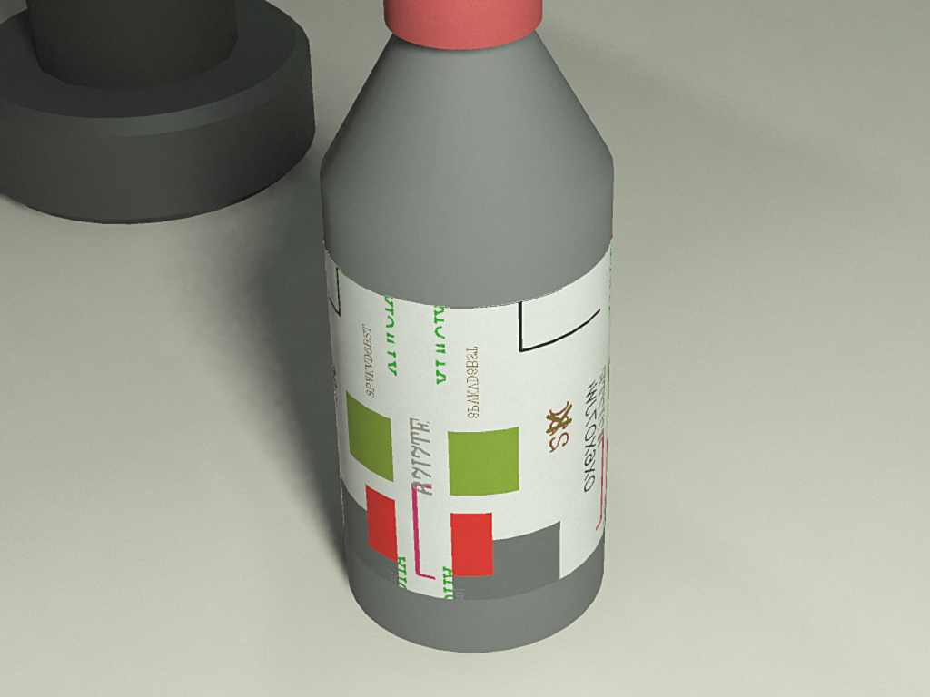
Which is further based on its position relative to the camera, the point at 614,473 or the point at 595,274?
the point at 614,473

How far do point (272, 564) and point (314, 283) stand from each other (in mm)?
121

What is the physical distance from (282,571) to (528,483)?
0.075m

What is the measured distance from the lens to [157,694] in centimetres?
41.2

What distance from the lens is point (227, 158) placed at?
57.2cm

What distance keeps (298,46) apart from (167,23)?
4.7cm

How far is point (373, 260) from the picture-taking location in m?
0.373

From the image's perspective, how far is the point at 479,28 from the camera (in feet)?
1.167

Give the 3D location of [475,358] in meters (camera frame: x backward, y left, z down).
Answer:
(-0.378, -0.002, 0.002)

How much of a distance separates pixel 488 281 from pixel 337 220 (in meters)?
0.033

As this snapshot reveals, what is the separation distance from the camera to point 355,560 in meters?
0.428

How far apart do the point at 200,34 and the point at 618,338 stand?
158 mm

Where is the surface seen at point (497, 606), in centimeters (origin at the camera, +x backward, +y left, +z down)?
(-41.4, -0.7, 5.5)

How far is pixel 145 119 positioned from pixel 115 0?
0.035 metres

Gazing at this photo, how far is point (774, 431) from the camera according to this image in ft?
1.593

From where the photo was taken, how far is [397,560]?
0.413 meters

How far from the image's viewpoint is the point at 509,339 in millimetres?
377

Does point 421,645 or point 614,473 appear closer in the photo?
point 421,645

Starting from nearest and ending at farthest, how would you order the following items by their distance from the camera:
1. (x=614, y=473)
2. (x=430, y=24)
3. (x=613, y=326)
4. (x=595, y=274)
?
(x=430, y=24) < (x=595, y=274) < (x=614, y=473) < (x=613, y=326)

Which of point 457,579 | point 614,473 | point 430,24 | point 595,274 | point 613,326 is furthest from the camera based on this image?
point 613,326

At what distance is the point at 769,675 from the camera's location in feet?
1.356

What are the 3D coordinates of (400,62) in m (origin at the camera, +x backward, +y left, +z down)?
(-0.366, 0.012, -0.054)

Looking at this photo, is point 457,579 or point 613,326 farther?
point 613,326
